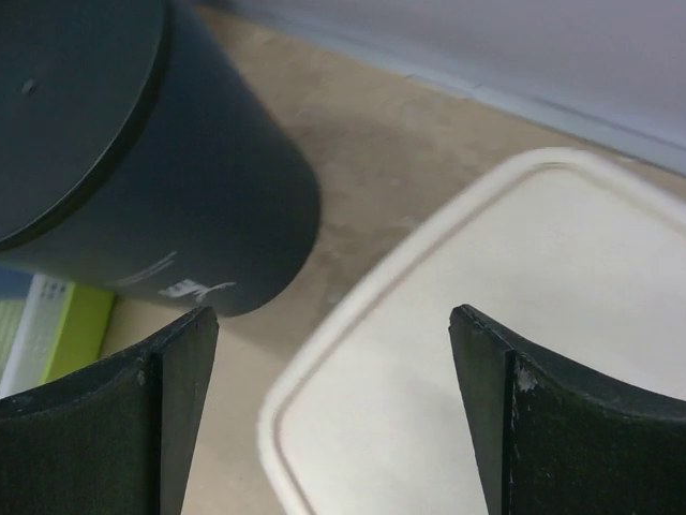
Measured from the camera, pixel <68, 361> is 45.6 centimetres away.
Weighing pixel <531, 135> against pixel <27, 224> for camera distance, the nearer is pixel <27, 224>.
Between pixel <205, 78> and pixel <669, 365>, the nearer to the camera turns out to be pixel <669, 365>.
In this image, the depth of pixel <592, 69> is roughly 37.9 centimetres.
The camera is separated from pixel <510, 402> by 9.8 centimetres.
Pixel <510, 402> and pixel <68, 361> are 48.0 centimetres apart.
